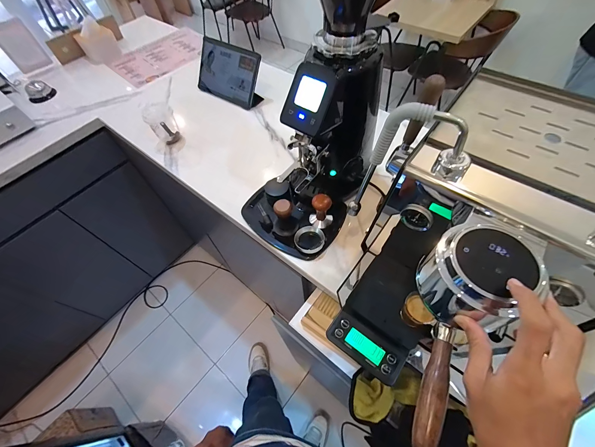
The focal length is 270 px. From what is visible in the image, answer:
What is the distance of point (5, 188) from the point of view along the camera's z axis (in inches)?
32.35

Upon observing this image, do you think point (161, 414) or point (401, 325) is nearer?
point (401, 325)

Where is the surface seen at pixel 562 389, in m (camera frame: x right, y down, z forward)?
(0.215, 0.134, 0.218)

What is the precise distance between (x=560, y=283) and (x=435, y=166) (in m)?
0.20

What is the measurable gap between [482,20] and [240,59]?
1603 millimetres

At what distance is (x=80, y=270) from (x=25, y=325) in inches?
10.80

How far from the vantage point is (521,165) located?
34.7cm

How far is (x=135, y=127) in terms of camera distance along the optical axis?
961 millimetres

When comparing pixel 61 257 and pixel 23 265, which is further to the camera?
pixel 61 257

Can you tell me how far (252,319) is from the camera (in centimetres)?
145.3

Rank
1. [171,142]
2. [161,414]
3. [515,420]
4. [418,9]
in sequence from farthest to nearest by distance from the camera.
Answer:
[418,9] > [161,414] > [171,142] > [515,420]

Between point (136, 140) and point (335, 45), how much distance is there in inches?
31.95

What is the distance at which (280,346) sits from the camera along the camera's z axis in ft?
4.50

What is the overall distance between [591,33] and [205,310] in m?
2.34

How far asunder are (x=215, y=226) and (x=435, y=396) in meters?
1.52

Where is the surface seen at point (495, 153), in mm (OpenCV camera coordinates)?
(265, -94, 360)

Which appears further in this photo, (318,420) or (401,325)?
(318,420)

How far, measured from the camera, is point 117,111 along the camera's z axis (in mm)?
953

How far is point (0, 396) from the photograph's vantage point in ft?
3.63

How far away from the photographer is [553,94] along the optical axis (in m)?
0.41

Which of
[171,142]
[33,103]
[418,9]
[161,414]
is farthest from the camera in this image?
[418,9]

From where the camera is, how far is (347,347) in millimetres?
455

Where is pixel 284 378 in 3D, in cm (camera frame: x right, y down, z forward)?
(-6.4, 75.9, 131.7)
